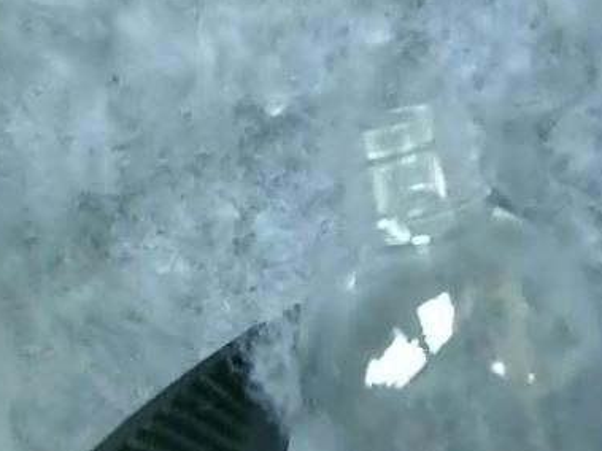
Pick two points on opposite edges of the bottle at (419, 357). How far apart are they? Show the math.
Real size ~ 4.7 cm
Opposite edges: (304, 368), (600, 342)
Size in pixels = sqrt((600 - 304)**2 + (368 - 342)**2) = 297 px
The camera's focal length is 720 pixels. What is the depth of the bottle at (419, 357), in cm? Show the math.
Distance = focal length * real size / size in pixels = 720 * 4.7 / 297 = 11.4 cm
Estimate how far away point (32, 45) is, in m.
0.113
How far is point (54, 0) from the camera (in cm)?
11.1
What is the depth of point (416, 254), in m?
0.112
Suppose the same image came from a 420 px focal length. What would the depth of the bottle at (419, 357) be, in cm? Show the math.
Distance = focal length * real size / size in pixels = 420 * 4.7 / 297 = 6.6 cm
